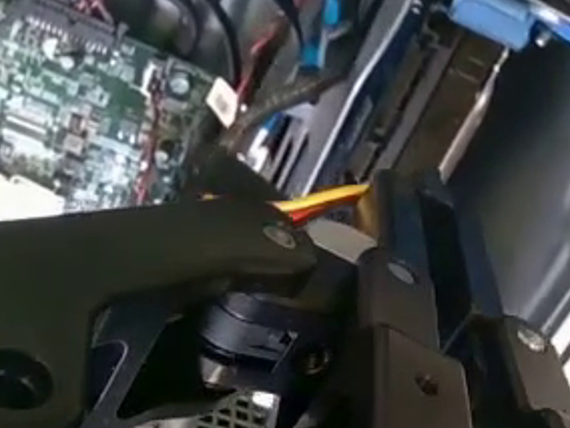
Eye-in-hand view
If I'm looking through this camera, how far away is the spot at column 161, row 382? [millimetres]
105

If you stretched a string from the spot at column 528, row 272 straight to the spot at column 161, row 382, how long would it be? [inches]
5.5

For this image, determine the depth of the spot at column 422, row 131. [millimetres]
180

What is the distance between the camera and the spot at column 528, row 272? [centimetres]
21.7

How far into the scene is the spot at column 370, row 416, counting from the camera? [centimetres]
8.1

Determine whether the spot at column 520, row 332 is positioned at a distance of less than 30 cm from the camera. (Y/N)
Y

